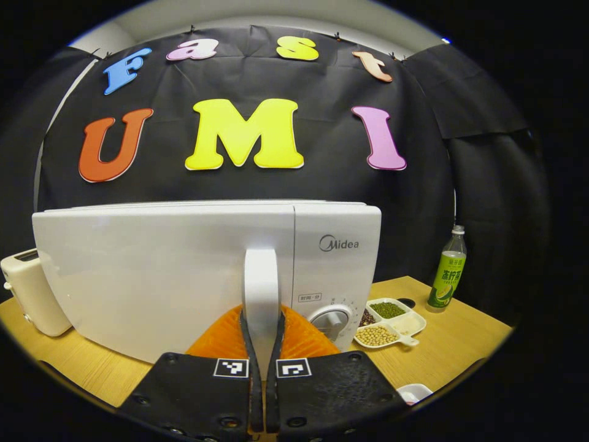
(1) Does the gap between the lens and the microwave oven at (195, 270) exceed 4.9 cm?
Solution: yes
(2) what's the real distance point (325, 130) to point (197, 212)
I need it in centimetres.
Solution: 57.2 cm
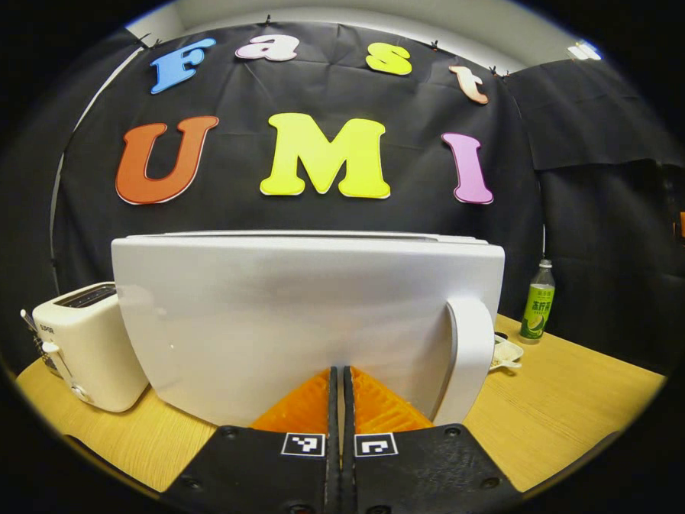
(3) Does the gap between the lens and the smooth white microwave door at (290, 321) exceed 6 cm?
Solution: yes
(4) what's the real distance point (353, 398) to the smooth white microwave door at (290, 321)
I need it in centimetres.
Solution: 5.7 cm
